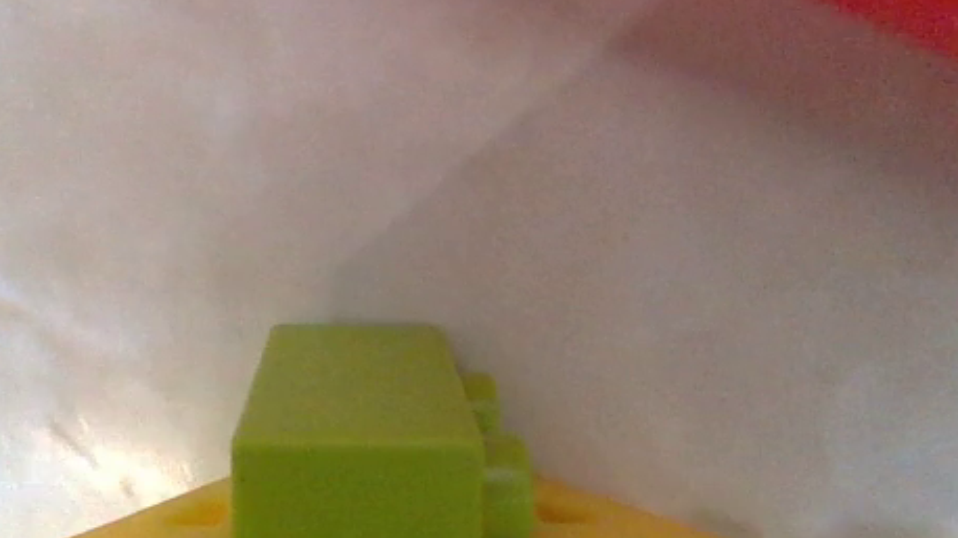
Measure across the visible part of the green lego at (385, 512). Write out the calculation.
Physical size ≈ 2.5 cm
Edges: (235, 512), (532, 512)
Apparent size = 532 − 235 = 297 px
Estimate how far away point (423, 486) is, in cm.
6.3
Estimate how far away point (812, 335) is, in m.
0.088
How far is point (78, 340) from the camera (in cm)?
9.8
